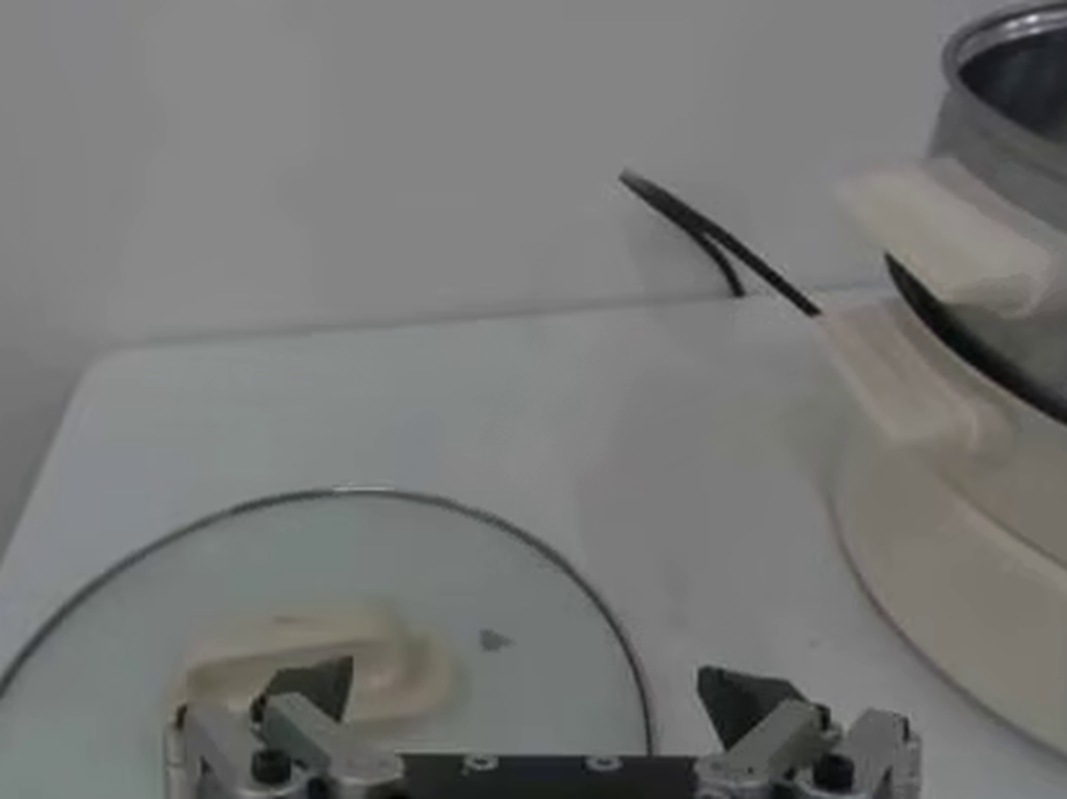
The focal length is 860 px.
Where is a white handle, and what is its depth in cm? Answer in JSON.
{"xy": [993, 263], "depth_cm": 25.4}
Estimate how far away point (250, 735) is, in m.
0.166
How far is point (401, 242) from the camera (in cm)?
55.7
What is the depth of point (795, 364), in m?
0.550
